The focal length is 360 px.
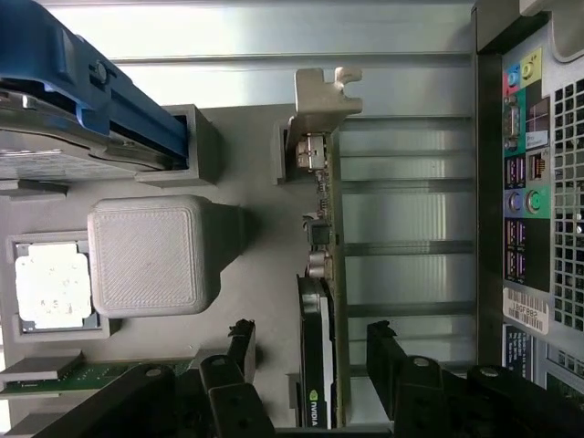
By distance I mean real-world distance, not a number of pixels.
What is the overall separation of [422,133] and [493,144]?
0.136ft

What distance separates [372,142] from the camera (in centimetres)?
23.1

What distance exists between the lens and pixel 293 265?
0.229 m

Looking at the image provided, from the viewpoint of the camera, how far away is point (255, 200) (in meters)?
0.227

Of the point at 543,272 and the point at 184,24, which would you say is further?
the point at 184,24

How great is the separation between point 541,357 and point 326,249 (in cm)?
15.9

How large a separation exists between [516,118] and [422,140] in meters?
0.053

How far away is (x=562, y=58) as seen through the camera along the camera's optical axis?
0.544 feet

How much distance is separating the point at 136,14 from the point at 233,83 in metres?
0.076

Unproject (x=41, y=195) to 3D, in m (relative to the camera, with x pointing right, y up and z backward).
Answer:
(-0.157, 0.017, -0.223)

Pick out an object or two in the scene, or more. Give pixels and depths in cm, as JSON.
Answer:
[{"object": "gpu", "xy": [322, 265], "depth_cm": 15.5}]

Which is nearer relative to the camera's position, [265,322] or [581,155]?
[581,155]

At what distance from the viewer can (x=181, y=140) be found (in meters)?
0.177

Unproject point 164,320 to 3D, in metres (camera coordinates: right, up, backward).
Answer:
(-0.081, -0.063, -0.230)

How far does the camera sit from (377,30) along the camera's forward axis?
0.744ft

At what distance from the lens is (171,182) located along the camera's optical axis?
192 millimetres

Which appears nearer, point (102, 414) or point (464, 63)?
point (102, 414)

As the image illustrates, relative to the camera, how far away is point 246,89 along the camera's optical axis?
0.229 meters
